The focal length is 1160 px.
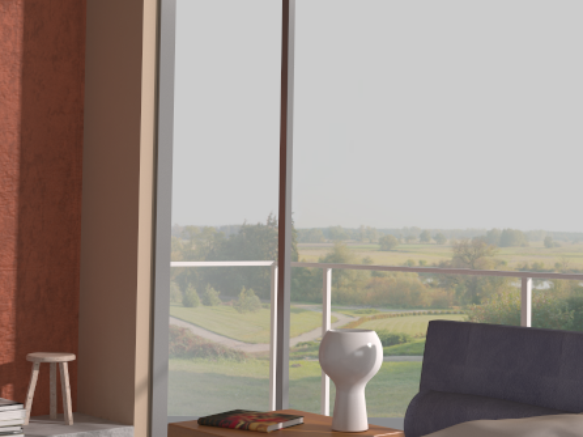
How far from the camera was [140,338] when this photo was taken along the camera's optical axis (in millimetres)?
5871

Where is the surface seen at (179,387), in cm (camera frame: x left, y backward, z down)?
(216, -2277, 328)

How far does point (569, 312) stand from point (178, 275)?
7.72 m

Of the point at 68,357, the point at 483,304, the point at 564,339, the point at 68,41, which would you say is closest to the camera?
the point at 564,339

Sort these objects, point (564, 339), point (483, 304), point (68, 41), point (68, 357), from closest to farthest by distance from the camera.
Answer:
1. point (564, 339)
2. point (68, 357)
3. point (68, 41)
4. point (483, 304)

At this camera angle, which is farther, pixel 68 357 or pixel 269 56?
pixel 269 56

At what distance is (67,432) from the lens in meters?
5.66

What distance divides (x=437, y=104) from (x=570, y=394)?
19.8 meters

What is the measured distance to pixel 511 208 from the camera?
2276 cm

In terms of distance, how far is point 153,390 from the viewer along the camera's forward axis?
5.89 meters

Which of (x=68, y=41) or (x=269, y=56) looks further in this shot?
(x=269, y=56)

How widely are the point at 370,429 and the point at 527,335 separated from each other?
2.52 feet

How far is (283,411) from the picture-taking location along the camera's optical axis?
14.5 ft

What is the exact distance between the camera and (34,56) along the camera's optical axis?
242 inches

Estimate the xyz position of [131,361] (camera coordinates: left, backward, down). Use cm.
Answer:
(80, -588, 71)

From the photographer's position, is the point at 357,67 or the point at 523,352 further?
the point at 357,67

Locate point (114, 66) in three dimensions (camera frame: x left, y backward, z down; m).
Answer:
(0.92, -6.09, -0.80)

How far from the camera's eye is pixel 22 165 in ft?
20.0

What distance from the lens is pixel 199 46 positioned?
22.9m

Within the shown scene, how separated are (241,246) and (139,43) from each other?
1696 cm

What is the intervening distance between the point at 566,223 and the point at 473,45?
398cm

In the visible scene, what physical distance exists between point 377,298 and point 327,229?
1673 millimetres

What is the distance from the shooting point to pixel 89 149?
6.26 meters
